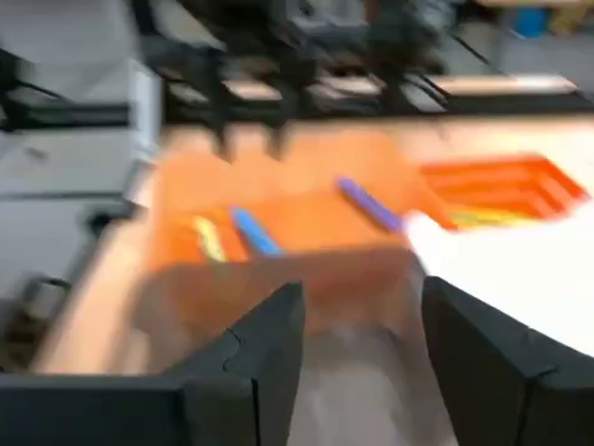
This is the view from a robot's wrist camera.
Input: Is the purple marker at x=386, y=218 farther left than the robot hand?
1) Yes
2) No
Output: 2
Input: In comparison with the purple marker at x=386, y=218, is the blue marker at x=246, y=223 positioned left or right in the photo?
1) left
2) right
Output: 1
